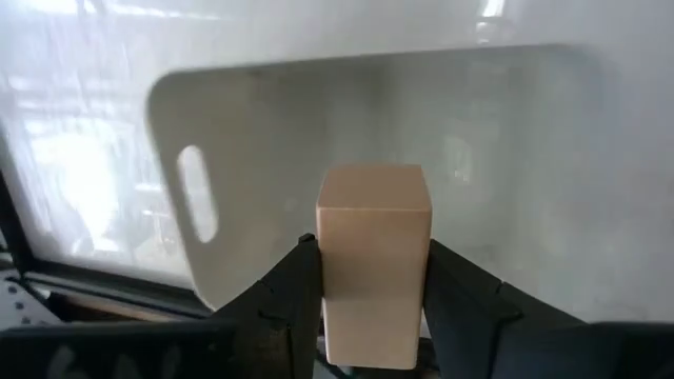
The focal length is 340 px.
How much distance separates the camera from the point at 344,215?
92mm

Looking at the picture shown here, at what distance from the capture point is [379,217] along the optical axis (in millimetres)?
91

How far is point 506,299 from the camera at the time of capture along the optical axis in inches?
2.62

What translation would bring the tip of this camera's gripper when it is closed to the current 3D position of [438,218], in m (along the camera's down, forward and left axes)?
(-0.001, 0.130, -0.059)

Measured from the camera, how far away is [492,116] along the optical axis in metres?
0.206

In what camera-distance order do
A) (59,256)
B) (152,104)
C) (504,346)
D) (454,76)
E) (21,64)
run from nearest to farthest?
(504,346), (152,104), (454,76), (21,64), (59,256)

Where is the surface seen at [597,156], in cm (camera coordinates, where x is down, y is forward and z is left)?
(-2.2, 20.3, -15.5)

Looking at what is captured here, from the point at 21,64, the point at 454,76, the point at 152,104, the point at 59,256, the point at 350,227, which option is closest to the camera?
the point at 350,227

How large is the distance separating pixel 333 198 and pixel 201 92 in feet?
0.427

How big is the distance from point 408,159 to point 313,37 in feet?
0.319

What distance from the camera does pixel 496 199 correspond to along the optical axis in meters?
0.226

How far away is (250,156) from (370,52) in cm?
10.5

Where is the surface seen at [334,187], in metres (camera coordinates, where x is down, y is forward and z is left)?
(-0.001, 0.103, 0.002)

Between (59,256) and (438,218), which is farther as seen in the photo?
(59,256)

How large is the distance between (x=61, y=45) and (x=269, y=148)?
16.7 centimetres

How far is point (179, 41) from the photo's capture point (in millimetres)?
224

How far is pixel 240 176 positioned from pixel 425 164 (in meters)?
0.124

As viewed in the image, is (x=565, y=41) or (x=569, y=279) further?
(x=569, y=279)

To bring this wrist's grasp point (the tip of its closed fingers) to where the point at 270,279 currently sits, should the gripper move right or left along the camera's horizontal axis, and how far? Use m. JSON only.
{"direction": "left", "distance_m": 0.026}

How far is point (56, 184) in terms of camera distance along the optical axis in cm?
29.5

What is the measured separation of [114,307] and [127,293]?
32 millimetres

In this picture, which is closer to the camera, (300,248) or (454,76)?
(300,248)

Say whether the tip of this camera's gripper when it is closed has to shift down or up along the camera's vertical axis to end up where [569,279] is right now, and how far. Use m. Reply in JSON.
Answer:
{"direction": "down", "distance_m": 0.042}

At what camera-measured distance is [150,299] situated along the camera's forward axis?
12.11 inches

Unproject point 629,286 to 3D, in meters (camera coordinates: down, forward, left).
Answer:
(0.065, 0.232, -0.199)

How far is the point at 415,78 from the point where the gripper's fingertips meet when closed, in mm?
135

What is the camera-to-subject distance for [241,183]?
23.0 centimetres
